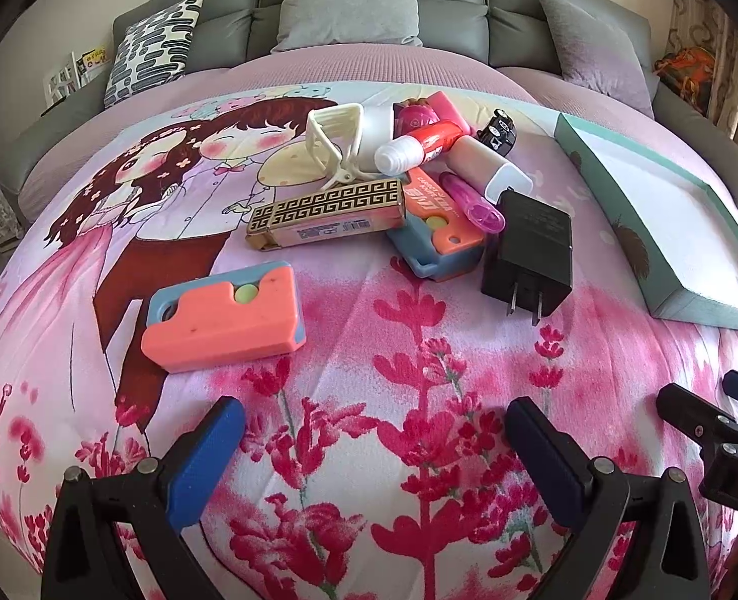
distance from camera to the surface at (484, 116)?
It's roughly 268 millimetres from the lens.

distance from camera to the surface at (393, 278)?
It's roughly 140 millimetres from the lens.

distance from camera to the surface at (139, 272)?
It's roughly 143 millimetres from the lens.

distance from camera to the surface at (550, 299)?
It's roughly 121 millimetres from the lens.

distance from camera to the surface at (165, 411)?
It's roughly 101 millimetres from the lens.

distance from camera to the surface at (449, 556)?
It's roughly 71 millimetres from the lens.

